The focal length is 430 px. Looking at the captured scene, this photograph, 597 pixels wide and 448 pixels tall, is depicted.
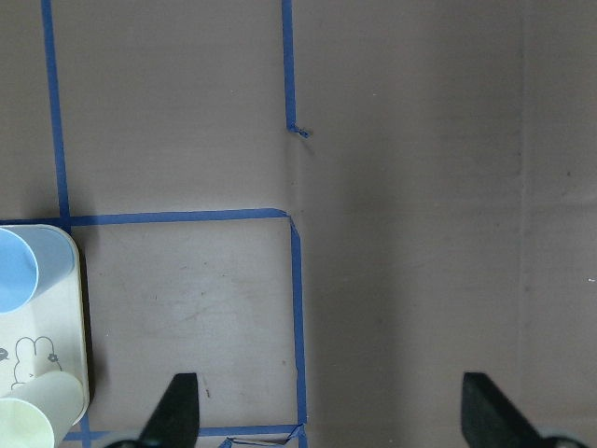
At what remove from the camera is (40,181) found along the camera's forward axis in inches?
17.66

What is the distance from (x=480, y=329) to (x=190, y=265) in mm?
319

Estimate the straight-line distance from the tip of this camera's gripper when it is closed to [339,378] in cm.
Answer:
33.2

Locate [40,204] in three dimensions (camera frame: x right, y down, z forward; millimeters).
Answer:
(-272, -22, 452)

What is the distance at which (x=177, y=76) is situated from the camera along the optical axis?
438 millimetres

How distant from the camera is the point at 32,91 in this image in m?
0.438

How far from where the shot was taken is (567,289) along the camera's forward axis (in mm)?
464

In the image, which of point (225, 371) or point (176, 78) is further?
point (225, 371)

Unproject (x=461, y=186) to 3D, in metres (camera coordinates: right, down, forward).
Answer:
(0.167, -0.041, 0.451)

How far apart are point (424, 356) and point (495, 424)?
1.208 ft

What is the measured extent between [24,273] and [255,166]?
0.860 ft

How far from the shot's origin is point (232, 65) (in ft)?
1.433

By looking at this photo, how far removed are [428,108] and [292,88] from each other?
14.1cm

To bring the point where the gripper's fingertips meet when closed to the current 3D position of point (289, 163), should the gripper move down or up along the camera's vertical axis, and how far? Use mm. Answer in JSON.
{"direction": "up", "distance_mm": 122}

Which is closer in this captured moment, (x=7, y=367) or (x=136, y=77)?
(x=136, y=77)

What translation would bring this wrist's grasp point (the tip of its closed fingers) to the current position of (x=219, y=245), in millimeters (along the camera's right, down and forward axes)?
(-98, -36, 296)

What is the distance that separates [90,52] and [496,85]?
0.412 m

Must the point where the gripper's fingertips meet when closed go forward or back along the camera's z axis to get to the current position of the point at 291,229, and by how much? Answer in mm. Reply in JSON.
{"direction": "forward", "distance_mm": 294}

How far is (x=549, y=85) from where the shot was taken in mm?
441

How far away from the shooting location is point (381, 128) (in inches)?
17.49

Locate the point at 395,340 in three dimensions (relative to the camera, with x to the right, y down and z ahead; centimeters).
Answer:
(10.3, 12.4, 46.8)

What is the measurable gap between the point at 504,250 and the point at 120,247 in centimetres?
40.6

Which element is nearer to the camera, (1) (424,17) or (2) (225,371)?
(1) (424,17)

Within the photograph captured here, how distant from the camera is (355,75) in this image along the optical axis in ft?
1.439

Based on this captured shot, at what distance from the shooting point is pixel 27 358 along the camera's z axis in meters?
0.469
